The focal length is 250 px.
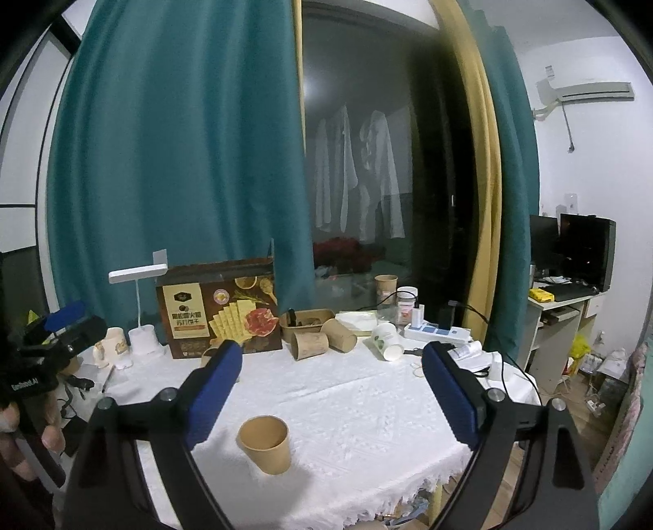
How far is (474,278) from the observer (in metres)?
0.935

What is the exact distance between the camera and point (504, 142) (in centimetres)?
79.2

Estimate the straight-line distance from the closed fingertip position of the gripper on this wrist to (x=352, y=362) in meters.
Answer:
0.505

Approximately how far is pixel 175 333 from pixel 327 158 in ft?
3.003

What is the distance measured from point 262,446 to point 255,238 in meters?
0.570

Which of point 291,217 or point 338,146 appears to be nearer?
point 291,217

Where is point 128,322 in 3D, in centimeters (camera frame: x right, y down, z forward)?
(-64.7, 16.0, 60.0)

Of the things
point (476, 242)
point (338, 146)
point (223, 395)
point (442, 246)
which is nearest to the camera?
point (223, 395)

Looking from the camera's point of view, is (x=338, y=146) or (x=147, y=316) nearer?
(x=147, y=316)

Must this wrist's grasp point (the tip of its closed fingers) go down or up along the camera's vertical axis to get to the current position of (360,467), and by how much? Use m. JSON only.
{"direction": "down", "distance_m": 0.257}

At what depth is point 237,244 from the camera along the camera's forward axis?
28.70 inches

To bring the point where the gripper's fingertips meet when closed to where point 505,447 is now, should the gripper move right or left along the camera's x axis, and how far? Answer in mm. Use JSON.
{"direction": "right", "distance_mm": 48}

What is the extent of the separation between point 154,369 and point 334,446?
1.696 ft

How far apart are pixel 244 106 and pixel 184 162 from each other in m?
0.241

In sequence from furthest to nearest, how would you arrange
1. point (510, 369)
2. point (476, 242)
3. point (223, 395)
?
point (476, 242)
point (510, 369)
point (223, 395)

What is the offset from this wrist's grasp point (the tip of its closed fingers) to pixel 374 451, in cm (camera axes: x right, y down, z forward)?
(6.9, 24.9, 19.3)

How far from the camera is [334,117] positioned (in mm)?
1008

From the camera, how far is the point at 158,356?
1.904ft

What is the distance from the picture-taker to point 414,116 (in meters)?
1.148

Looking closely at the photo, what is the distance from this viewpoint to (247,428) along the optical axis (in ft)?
0.980

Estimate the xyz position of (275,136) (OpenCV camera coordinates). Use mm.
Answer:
(-151, -373, 604)

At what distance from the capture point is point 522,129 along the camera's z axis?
92.0 centimetres

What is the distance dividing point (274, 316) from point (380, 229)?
0.823 m

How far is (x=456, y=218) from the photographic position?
3.581 ft

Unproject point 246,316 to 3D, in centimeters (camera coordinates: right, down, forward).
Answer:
(-22.0, 11.5, 62.9)

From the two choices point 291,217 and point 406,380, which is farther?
point 291,217

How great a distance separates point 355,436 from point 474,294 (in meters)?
0.848
